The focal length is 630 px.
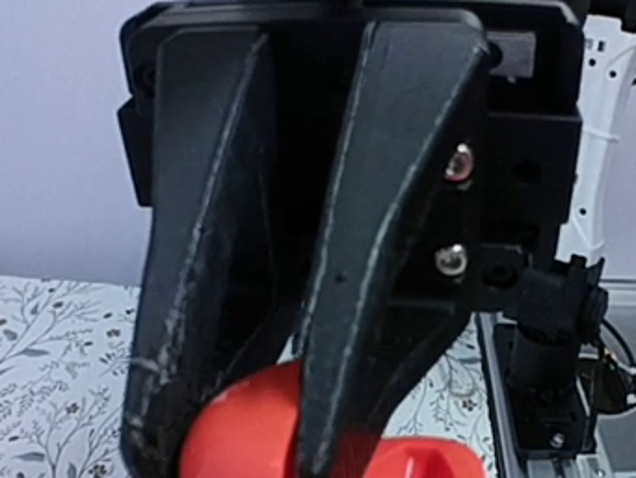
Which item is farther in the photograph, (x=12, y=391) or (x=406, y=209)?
(x=12, y=391)

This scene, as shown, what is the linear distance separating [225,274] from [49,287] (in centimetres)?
73.7

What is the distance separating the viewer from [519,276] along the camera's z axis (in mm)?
132

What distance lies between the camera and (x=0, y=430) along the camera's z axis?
0.514m

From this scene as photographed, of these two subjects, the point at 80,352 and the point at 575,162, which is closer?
the point at 575,162

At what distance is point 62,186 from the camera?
30.80 inches

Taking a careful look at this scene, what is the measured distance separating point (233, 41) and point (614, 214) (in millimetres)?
691

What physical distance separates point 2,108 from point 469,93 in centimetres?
79.9

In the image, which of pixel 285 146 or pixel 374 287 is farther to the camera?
pixel 285 146

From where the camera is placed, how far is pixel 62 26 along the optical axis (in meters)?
0.695

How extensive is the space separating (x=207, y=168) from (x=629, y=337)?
2.123 feet

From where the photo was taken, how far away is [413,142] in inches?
3.53

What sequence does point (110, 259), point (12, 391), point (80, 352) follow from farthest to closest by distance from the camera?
point (110, 259) > point (80, 352) > point (12, 391)

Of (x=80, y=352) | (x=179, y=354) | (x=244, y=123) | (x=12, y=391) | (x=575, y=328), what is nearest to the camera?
(x=179, y=354)

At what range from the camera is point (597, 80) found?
16.62 inches

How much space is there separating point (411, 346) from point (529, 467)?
421 millimetres

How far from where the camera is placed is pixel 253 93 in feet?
0.348

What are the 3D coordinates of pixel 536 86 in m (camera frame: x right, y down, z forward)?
(0.044, -0.031, 0.121)

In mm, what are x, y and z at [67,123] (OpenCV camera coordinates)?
(-315, -140, 745)

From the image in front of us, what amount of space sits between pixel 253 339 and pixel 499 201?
5.9cm

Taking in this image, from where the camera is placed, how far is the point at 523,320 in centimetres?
49.6

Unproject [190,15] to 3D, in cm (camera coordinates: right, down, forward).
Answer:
(-2.7, -4.5, 12.2)

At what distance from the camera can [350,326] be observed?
7.5cm
